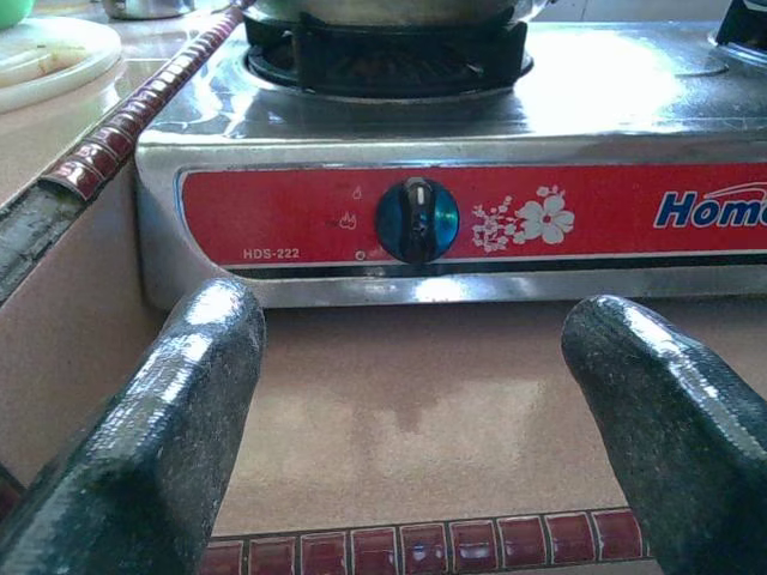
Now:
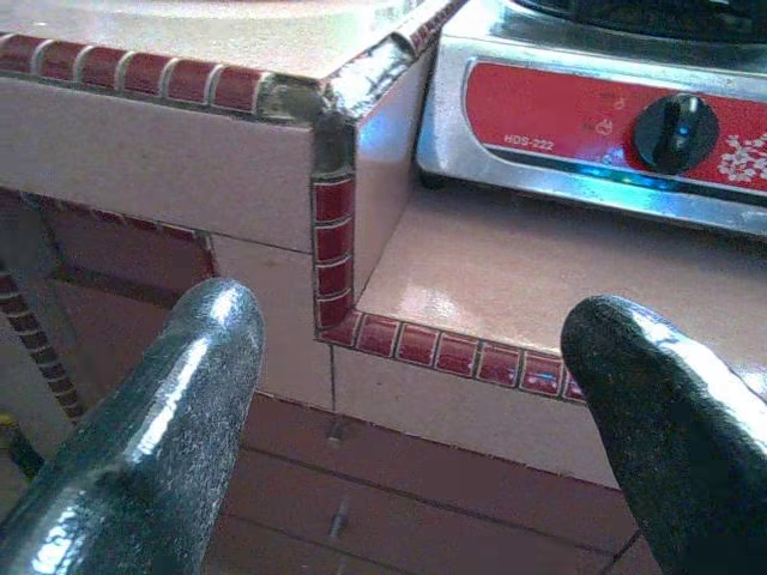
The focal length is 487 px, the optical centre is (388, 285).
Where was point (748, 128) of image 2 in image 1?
[489, 196]
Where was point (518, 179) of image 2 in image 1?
[272, 296]
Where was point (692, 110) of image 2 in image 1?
[420, 200]
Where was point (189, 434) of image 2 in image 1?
on the gripper
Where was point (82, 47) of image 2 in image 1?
out of view
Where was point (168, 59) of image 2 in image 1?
out of view
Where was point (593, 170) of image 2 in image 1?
[350, 270]
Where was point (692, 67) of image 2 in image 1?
[421, 140]
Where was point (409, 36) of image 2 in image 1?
[72, 177]
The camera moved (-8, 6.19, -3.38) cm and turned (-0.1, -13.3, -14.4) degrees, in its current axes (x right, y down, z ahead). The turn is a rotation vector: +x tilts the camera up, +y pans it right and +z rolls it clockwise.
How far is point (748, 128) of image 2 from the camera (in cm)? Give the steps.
In image 1: (489, 196)
Lens distortion: small
With the camera's turn undone = (489, 196) rotated by (0.1, 13.3, 14.4) degrees = (636, 233)
Shift in x = 636 - 748 = -112 px
Pixels from centre = 636 - 388 = 248 px
Depth = (focal length · move right - pixels from centre · move ahead) / shift = (487 · (-8) - 248 · (-3.38)) / (-112) = (-3896 - (-838.24)) / (-112) = -3057.76 / (-112) = 27.3 cm
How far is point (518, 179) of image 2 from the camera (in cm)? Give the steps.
In image 1: (272, 296)
Lens distortion: small
With the camera's turn undone = (272, 296) rotated by (0.1, 13.3, 14.4) degrees = (387, 280)
Shift in x = 387 - 518 = -131 px
Pixels from centre = 387 - 388 = -1 px
Depth = (focal length · move right - pixels from centre · move ahead) / shift = (487 · (-8) - (-1) · (-3.38)) / (-131) = (-3896 - 3.38) / (-131) = -3899.38 / (-131) = 29.8 cm
